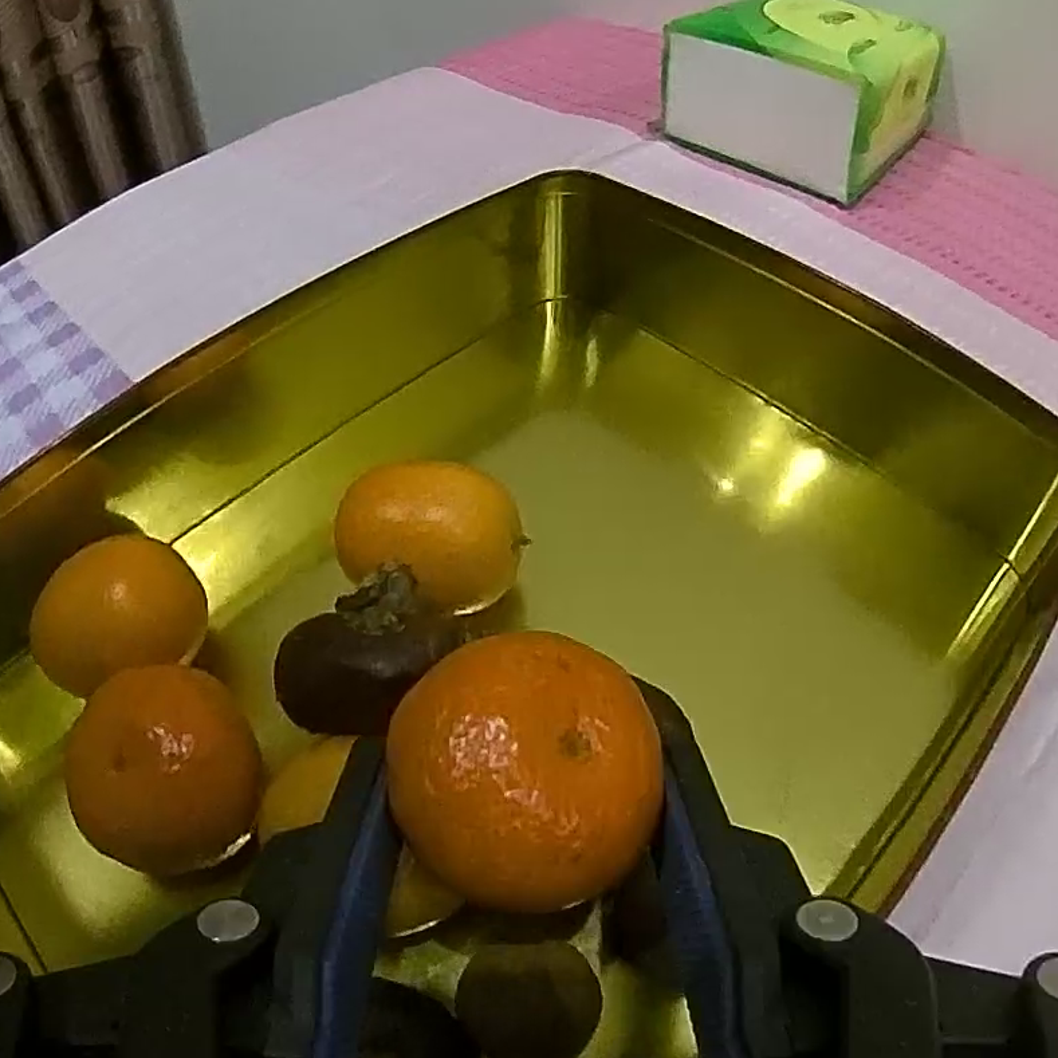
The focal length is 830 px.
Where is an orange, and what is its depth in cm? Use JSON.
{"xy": [526, 759], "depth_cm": 10.2}
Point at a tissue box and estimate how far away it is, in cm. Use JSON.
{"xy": [809, 87], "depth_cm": 28.0}
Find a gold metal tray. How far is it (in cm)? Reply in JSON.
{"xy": [786, 506], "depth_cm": 20.6}
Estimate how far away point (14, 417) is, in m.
0.237
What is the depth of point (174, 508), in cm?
19.5
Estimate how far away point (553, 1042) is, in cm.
11.9
